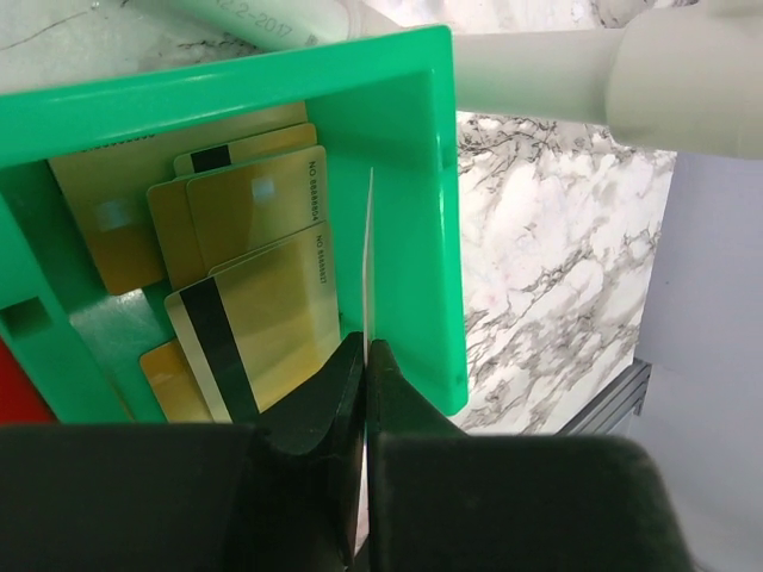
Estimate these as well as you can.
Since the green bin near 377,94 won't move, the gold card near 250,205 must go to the right in the image to meet it.
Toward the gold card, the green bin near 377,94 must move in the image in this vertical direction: down.
